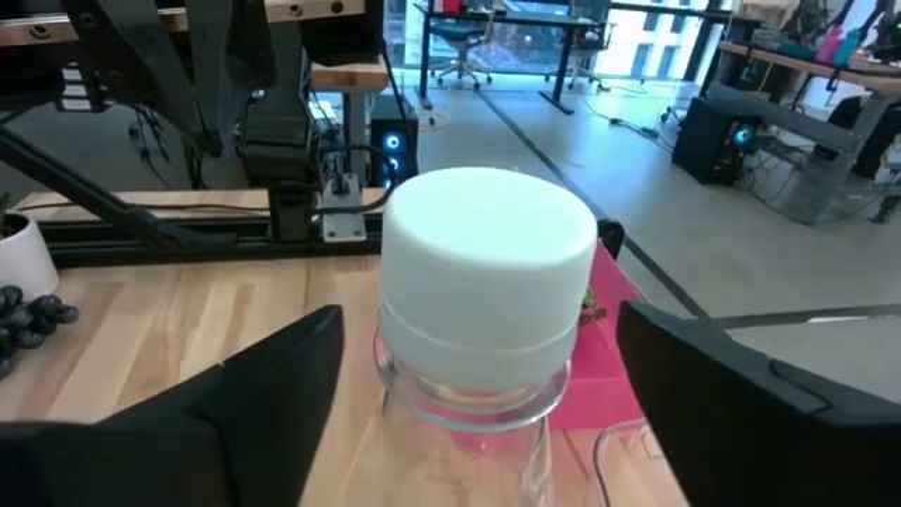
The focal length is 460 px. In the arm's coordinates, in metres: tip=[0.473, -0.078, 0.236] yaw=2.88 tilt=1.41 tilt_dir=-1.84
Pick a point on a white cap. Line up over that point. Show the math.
White cap: at (484, 268)
Going straight down, the gripper lands: below the image
Offset right in the image ≈ -0.008 m
Offset up in the image ≈ -0.040 m (measured in the arm's xy plane; from this camera angle, the point appears above the landing spot)
Image right, in the arm's axes = (cos(yaw), sin(yaw)) = (cos(2.88), sin(2.88)) = (-0.966, 0.259)
Image up, in the arm's axes = (-sin(yaw), cos(yaw)) = (-0.259, -0.966)
Move = offset right × image right + offset up × image up = -0.008 × (-0.966, 0.259) + (-0.040) × (-0.259, -0.966) = (0.018, 0.037) m
Target = tip + move = (0.473, -0.078) + (0.018, 0.037) = (0.491, -0.041) m
Distance to move = √(0.018² + 0.037²) = 0.041 m
Lined up already (within 0.02 m)? 0.041 ≥ 0.02, so no
